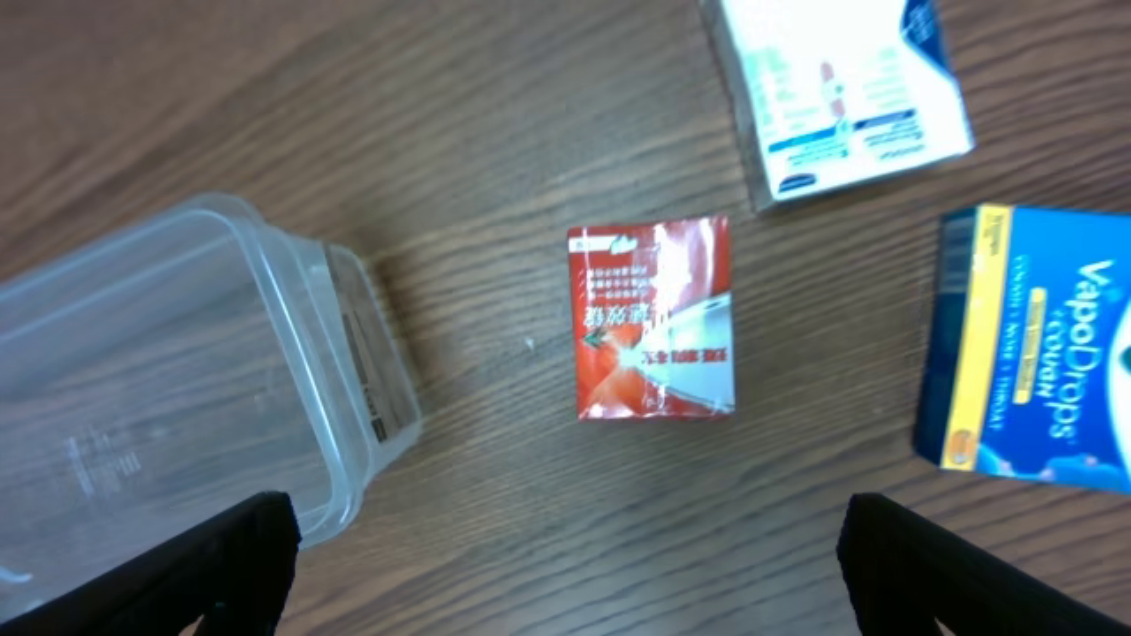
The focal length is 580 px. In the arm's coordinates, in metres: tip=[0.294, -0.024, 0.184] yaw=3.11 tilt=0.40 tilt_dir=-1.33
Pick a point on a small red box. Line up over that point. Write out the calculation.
Small red box: at (649, 271)
Where the gripper would land: (604, 377)
Gap right in the image ≈ 0.020 m
Gap up in the image ≈ 0.048 m
Image right, in the arm's axes = (cos(yaw), sin(yaw)) = (cos(3.11), sin(3.11)) = (-1.000, 0.032)
Image up, in the arm's axes = (-sin(yaw), cos(yaw)) = (-0.032, -1.000)
Move = gap right * image right + gap up * image up = 0.020 * (-1.000, 0.032) + 0.048 * (-0.032, -1.000) = (-0.022, -0.047) m
Target = tip + move = (0.294, -0.024) + (-0.022, -0.047) = (0.272, -0.071) m
Length of the move = sqrt((-0.022)^2 + (-0.047)^2) = 0.052 m
Lined up already (within 0.02 m)? 0.052 >= 0.02, so no
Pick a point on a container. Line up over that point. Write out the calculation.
Container: at (205, 386)
Where the gripper would land: (604, 377)
Gap right in the image ≈ -0.223 m
Gap up in the image ≈ -0.015 m
Image right, in the arm's axes = (cos(yaw), sin(yaw)) = (cos(3.11), sin(3.11)) = (-1.000, 0.032)
Image up, in the arm's axes = (-sin(yaw), cos(yaw)) = (-0.032, -1.000)
Move = gap right * image right + gap up * image up = -0.223 * (-1.000, 0.032) + (-0.015) * (-0.032, -1.000) = (0.223, 0.008) m
Target = tip + move = (0.294, -0.024) + (0.223, 0.008) = (0.517, -0.016) m
Length of the move = sqrt(0.223^2 + 0.008^2) = 0.223 m
Lined up already (within 0.02 m)? 0.223 >= 0.02, so no
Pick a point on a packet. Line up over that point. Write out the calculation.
Packet: at (1027, 380)
Where the gripper would land: (604, 377)
Gap right in the image ≈ 0.174 m
Gap up in the image ≈ 0.002 m
Image right, in the arm's axes = (cos(yaw), sin(yaw)) = (cos(3.11), sin(3.11)) = (-1.000, 0.032)
Image up, in the arm's axes = (-sin(yaw), cos(yaw)) = (-0.032, -1.000)
Move = gap right * image right + gap up * image up = 0.174 * (-1.000, 0.032) + 0.002 * (-0.032, -1.000) = (-0.174, 0.004) m
Target = tip + move = (0.294, -0.024) + (-0.174, 0.004) = (0.120, -0.020) m
Length of the move = sqrt((-0.174)^2 + 0.004^2) = 0.174 m
Lined up already (within 0.02 m)? 0.174 >= 0.02, so no
